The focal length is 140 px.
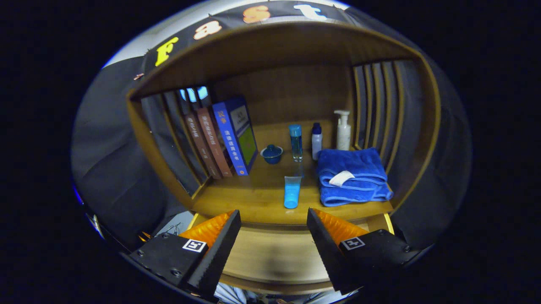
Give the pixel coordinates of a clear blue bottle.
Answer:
[296,141]

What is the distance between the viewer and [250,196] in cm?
35.6

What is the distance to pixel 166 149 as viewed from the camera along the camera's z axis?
96.8 centimetres

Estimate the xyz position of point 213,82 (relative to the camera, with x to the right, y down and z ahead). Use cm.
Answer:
(-23.4, -33.4, 42.7)

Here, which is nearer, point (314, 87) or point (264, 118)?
point (314, 87)

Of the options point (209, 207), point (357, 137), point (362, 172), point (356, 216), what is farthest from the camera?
point (357, 137)

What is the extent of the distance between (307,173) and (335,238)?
1.089 ft

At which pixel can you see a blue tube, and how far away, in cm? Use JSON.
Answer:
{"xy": [292, 192], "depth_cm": 31.6}

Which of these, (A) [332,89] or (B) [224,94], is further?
(B) [224,94]

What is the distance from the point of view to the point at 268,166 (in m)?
0.473

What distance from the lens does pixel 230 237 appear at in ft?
0.312

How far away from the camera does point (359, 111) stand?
392 millimetres

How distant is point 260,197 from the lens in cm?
34.5

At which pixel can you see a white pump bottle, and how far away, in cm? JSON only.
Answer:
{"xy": [343, 130], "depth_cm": 38.3}

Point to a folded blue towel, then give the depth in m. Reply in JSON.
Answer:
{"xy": [353, 177], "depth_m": 0.257}

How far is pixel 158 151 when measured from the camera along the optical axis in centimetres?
24.0

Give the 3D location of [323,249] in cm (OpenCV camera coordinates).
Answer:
(3.6, 7.7, 7.5)

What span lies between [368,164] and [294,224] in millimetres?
235

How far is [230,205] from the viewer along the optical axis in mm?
329

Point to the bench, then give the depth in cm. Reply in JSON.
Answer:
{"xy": [253, 198], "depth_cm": 34.5}

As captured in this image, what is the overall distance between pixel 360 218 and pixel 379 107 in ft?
1.037

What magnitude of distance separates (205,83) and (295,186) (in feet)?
1.665

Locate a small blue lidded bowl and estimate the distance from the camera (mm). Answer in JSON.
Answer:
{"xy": [271, 154], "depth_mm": 446}
